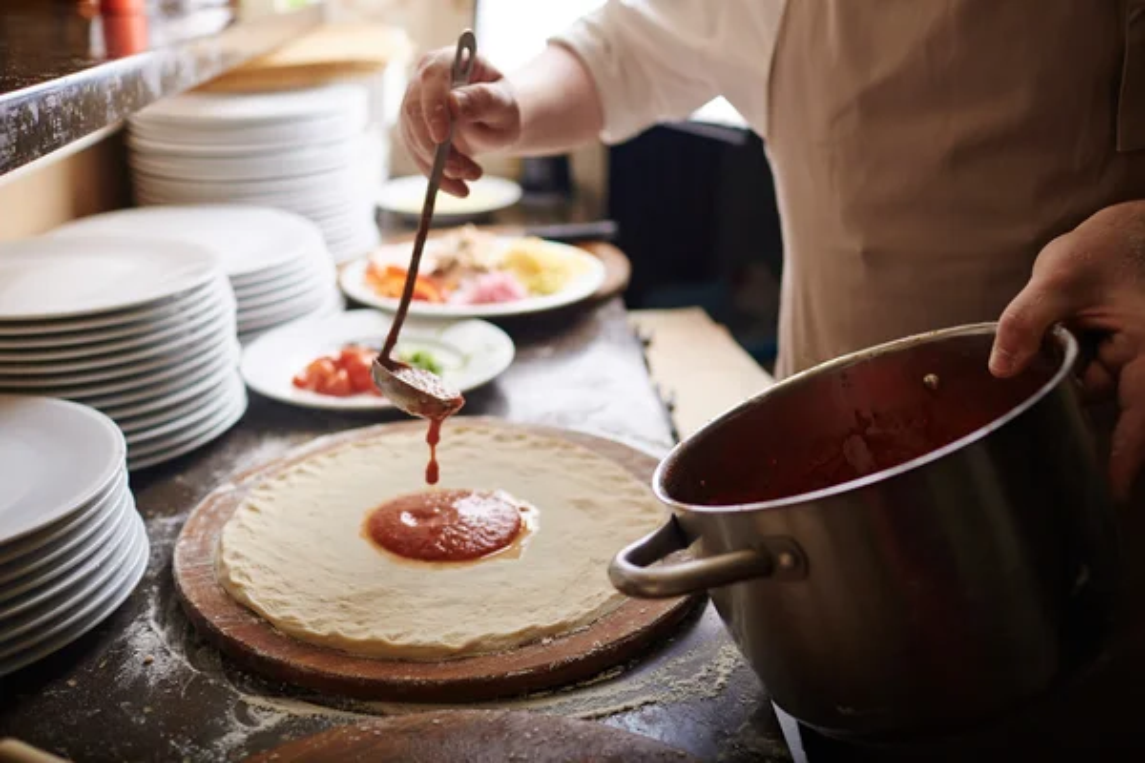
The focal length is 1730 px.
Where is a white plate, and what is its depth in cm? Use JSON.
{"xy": [212, 233], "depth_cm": 174.0}
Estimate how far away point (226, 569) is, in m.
1.249
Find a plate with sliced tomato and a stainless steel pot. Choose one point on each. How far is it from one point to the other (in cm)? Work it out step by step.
Plate with sliced tomato: at (353, 350), depth ≈ 162.6 cm
Stainless steel pot: at (895, 535), depth ≈ 93.4 cm
Offset in the image plane ≈ 39.7 cm
Depth offset = 162.6 - 93.4 = 69.2 cm
Total distance = √(offset in the image plane² + depth offset²) = √(39.7² + 69.2²) = 79.8 cm
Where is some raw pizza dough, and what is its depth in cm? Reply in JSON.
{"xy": [432, 599], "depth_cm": 122.8}
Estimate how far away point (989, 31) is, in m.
1.273
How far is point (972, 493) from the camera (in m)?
0.933
